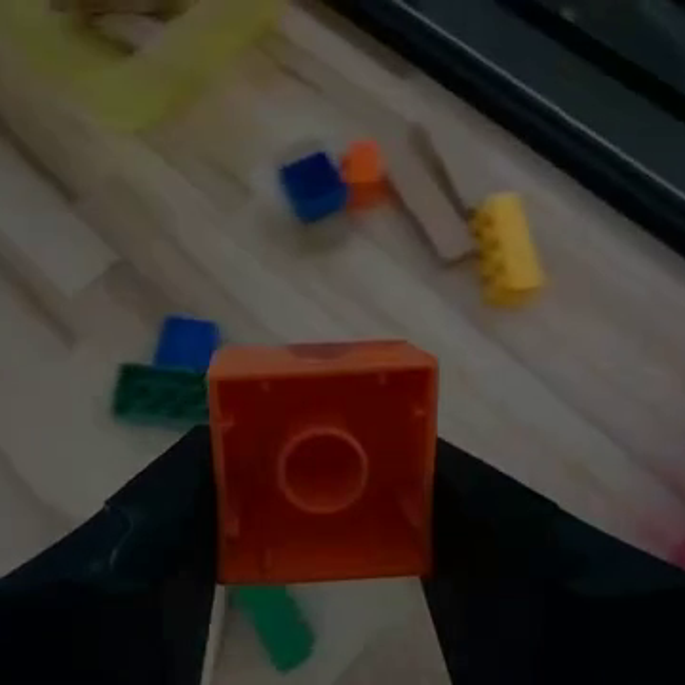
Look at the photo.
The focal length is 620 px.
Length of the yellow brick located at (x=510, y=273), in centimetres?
6.8
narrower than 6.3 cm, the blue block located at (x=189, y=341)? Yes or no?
yes
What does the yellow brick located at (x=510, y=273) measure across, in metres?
0.030
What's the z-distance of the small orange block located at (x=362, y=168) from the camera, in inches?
15.2
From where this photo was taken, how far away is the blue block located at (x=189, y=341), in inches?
14.4
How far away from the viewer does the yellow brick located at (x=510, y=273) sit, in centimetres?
36.3
